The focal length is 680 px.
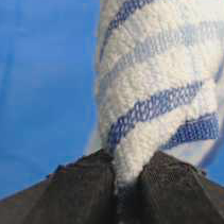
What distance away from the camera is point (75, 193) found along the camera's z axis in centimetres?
11.7

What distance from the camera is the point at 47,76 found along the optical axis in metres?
0.674

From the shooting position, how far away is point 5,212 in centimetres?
10.9

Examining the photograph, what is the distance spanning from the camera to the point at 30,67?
0.679 meters

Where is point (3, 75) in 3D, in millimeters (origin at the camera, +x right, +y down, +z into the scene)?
(-108, -36, 675)

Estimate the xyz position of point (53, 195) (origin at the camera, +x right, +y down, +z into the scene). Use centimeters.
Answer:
(-1.0, 1.5, 11.7)

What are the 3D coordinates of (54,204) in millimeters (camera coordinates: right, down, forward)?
(-10, 15, 112)

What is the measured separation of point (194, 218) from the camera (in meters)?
0.104

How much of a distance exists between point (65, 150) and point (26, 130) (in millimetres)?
43

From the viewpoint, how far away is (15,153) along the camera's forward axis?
0.633m

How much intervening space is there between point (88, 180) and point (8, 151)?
514mm

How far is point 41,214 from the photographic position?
0.108 metres

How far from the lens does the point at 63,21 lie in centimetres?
70.3

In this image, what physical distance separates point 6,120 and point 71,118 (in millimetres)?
62

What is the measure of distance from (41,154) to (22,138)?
0.026 metres

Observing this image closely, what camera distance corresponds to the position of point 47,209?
0.110 m
